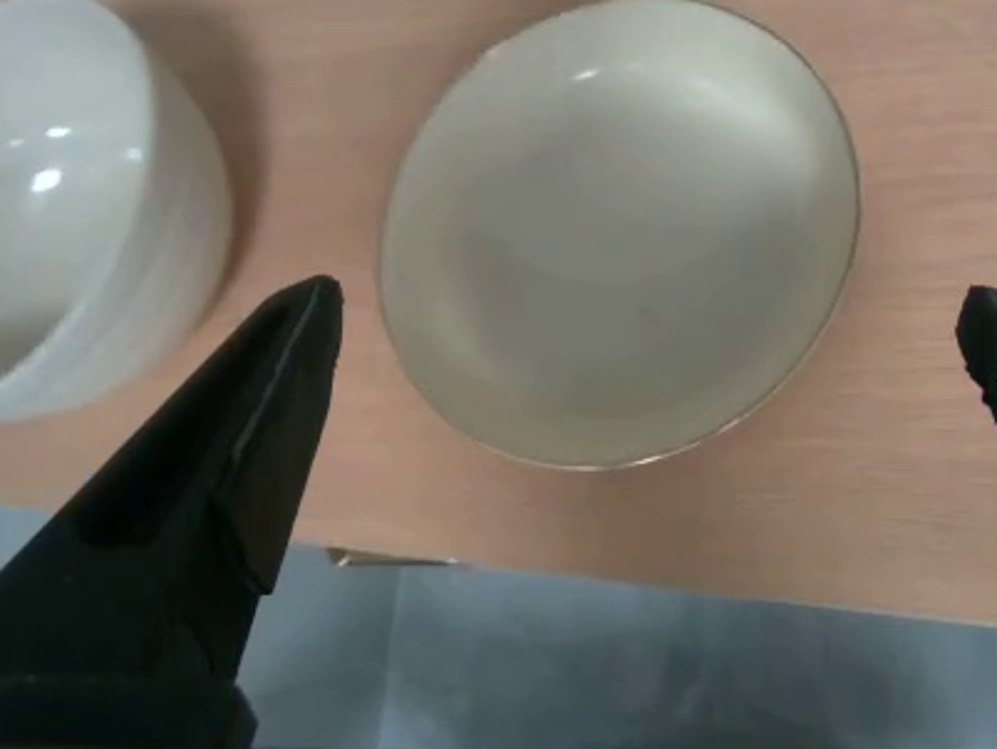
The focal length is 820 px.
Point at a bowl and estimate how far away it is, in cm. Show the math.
Location: (618, 236)
Edges: (383, 234), (856, 234)
Apparent size = 856 - 383 = 473 px
Physical size ≈ 14.5 cm
Distance from the camera = focal length × physical size / apparent size = 820 × 14.5 / 473 = 25.1 cm
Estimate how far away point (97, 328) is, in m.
0.246
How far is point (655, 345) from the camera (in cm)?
24.3
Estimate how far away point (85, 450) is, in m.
0.325
